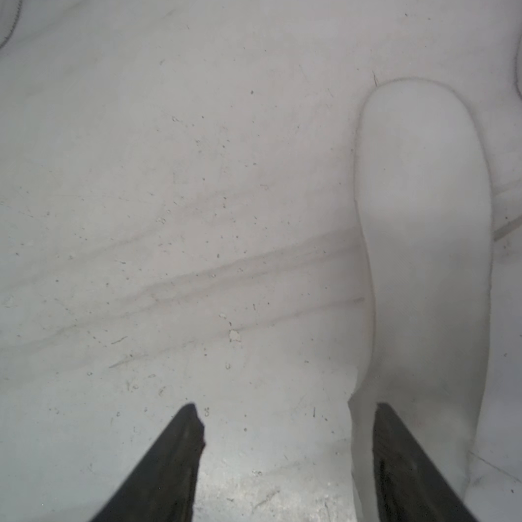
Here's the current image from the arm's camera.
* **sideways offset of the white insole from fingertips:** 0.084m right.
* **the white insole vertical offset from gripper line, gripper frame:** 0.025m up.
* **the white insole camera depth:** 0.210m.
